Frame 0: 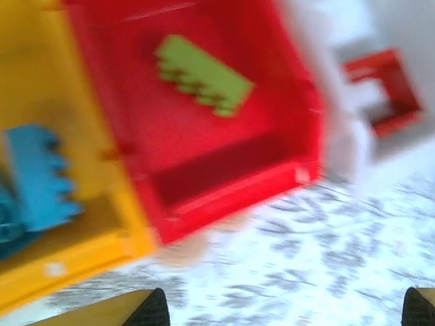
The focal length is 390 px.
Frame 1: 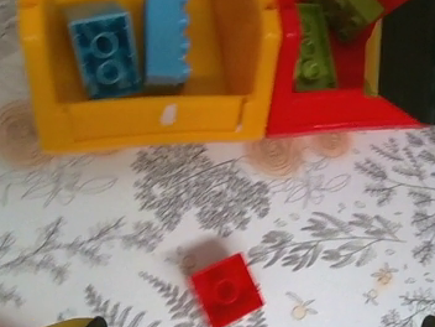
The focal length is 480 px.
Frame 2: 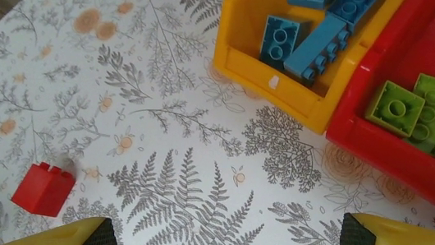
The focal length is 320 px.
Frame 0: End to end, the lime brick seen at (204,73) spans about 0.066 m.
